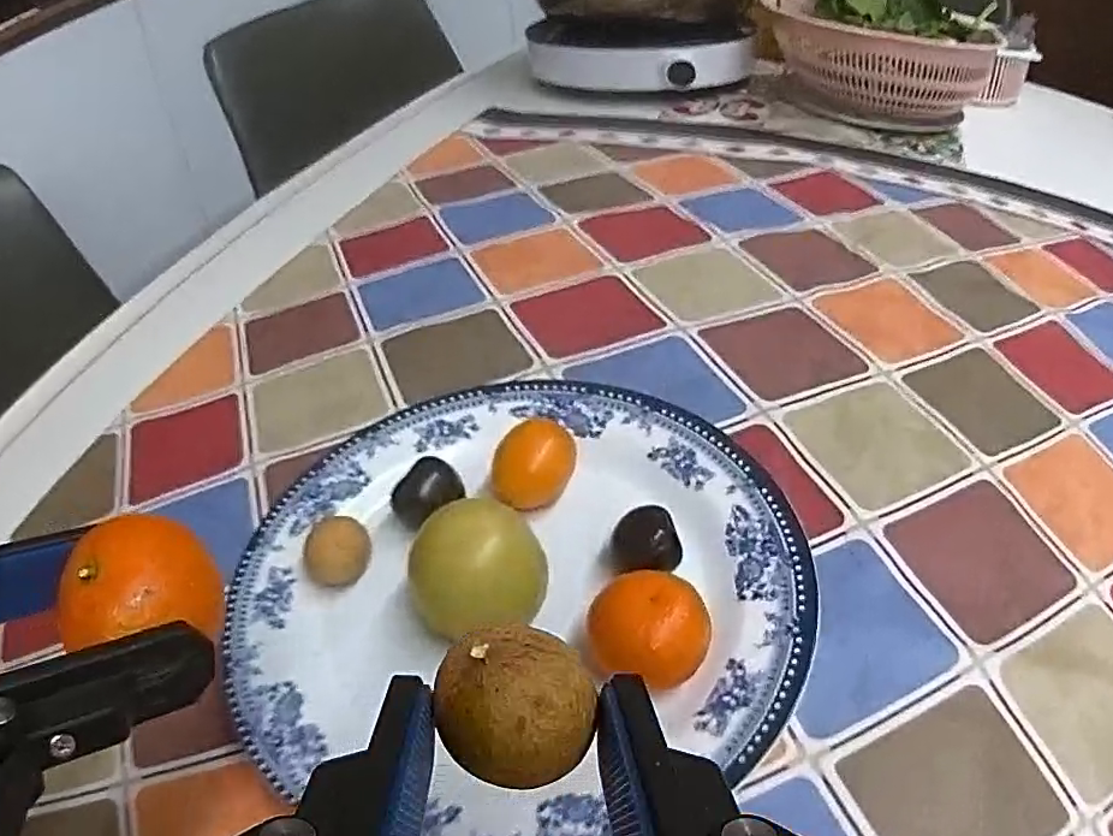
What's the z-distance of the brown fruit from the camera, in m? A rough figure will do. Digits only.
0.11
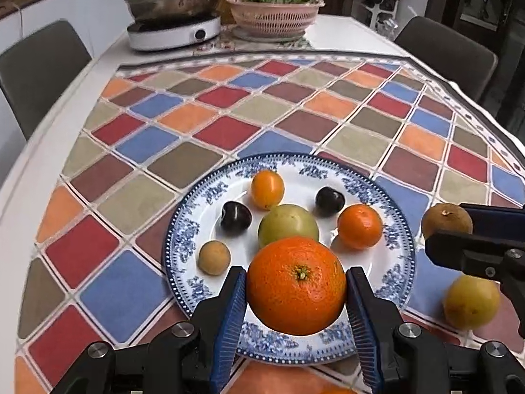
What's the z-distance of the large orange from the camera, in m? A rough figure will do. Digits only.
0.10
